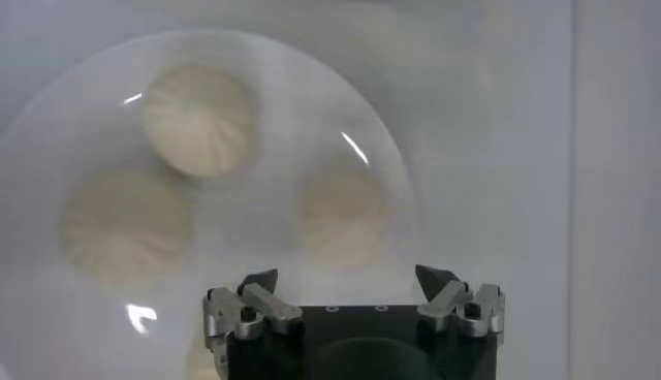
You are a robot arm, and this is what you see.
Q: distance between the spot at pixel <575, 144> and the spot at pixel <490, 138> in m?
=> 0.135
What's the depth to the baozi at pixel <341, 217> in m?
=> 0.306
